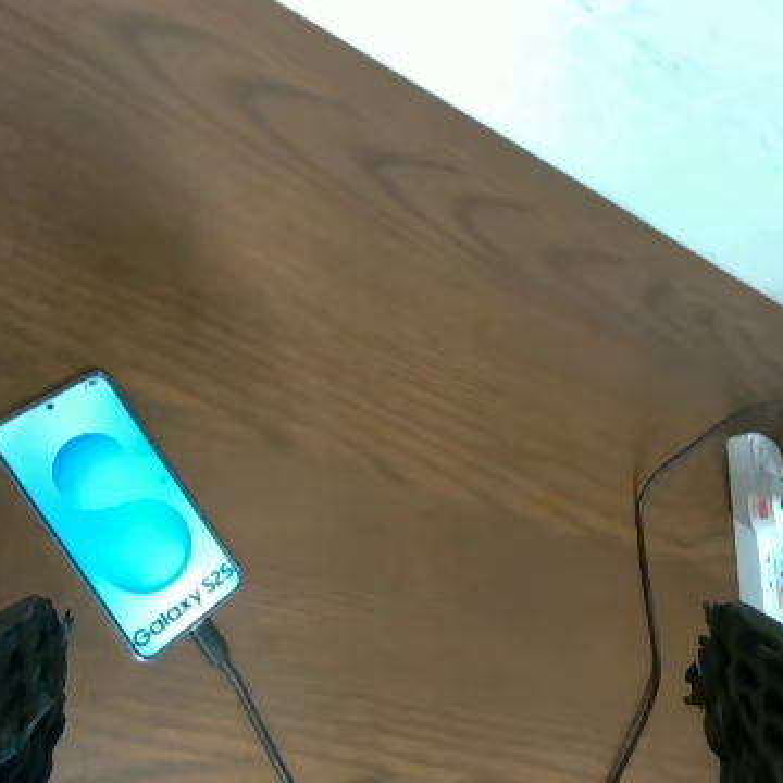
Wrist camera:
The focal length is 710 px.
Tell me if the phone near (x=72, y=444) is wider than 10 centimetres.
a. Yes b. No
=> b
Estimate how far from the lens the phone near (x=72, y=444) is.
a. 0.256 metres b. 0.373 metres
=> b
